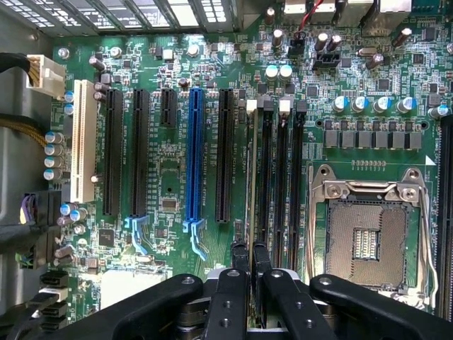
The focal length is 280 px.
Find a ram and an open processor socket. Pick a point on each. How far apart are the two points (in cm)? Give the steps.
Ram: pixel (250, 178), depth ≈ 19.1 cm
Open processor socket: pixel (369, 236), depth ≈ 18.2 cm
Offset in the image plane ≈ 8.6 cm
Depth offset = 19.1 − 18.2 = 0.9 cm
Straight-line distance = √(offset in the image plane² + depth offset²) = √(8.6² + 0.9²) = 8.6 cm
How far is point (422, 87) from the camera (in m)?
0.180
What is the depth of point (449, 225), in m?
0.176
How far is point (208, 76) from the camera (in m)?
0.197
